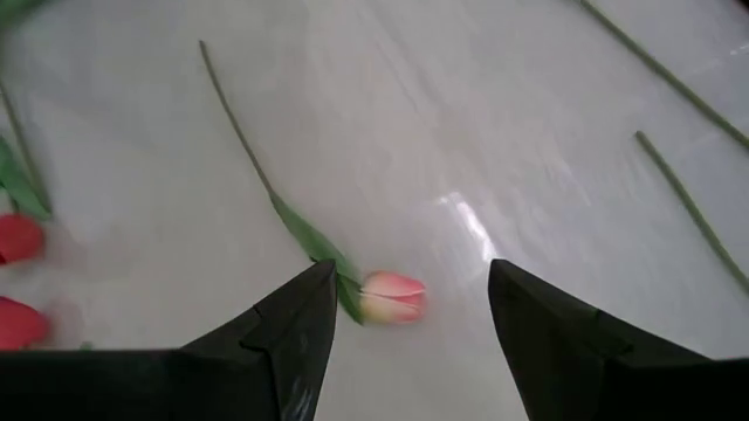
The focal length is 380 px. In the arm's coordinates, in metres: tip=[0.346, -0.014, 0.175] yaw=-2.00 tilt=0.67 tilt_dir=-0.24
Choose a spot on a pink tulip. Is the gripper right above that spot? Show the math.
Pink tulip: at (393, 297)
Going straight down, the gripper lands at: (429, 309)
Gap right in the picture ≈ -0.022 m
Gap up in the picture ≈ 0.005 m
Picture right, in the arm's axes = (cos(yaw), sin(yaw)) = (cos(-2.00), sin(-2.00)) = (-0.416, -0.909)
Picture up, in the arm's axes = (-sin(yaw), cos(yaw)) = (0.909, -0.416)
Move = gap right * picture right + gap up * picture up = -0.022 * (-0.416, -0.909) + 0.005 * (0.909, -0.416) = (0.014, 0.018) m
Goal = tip + move = (0.346, -0.014) + (0.014, 0.018) = (0.360, 0.004) m
Length of the move = sqrt(0.014^2 + 0.018^2) = 0.023 m
Lined up (within 0.02 m)? 0.023 >= 0.02, so no
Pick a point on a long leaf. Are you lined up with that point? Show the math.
Long leaf: at (318, 247)
Going straight down, the gripper lands at: (429, 309)
Gap right in the picture ≈ -0.081 m
Gap up in the picture ≈ 0.044 m
Picture right, in the arm's axes = (cos(yaw), sin(yaw)) = (cos(-2.00), sin(-2.00)) = (-0.416, -0.909)
Picture up, in the arm's axes = (-sin(yaw), cos(yaw)) = (0.909, -0.416)
Move = gap right * picture right + gap up * picture up = -0.081 * (-0.416, -0.909) + 0.044 * (0.909, -0.416) = (0.074, 0.055) m
Goal = tip + move = (0.346, -0.014) + (0.074, 0.055) = (0.420, 0.041) m
Length of the move = sqrt(0.074^2 + 0.055^2) = 0.092 m
Lined up (within 0.02 m)? 0.092 >= 0.02, so no
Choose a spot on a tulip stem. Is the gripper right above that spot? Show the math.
Tulip stem: at (710, 237)
Going straight down, the gripper lands at: (429, 309)
Gap right in the picture ≈ 0.201 m
Gap up in the picture ≈ 0.048 m
Picture right, in the arm's axes = (cos(yaw), sin(yaw)) = (cos(-2.00), sin(-2.00)) = (-0.416, -0.909)
Picture up, in the arm's axes = (-sin(yaw), cos(yaw)) = (0.909, -0.416)
Move = gap right * picture right + gap up * picture up = 0.201 * (-0.416, -0.909) + 0.048 * (0.909, -0.416) = (-0.040, -0.203) m
Goal = tip + move = (0.346, -0.014) + (-0.040, -0.203) = (0.306, -0.217) m
Length of the move = sqrt((-0.040)^2 + (-0.203)^2) = 0.207 m
Lined up (within 0.02 m)? 0.207 >= 0.02, so no
